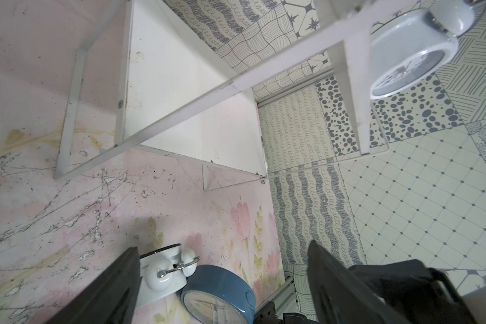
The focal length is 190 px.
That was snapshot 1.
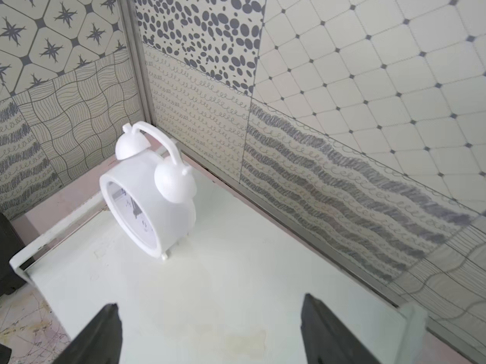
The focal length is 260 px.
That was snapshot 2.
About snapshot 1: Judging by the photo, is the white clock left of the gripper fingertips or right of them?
right
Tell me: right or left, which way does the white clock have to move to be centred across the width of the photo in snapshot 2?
right
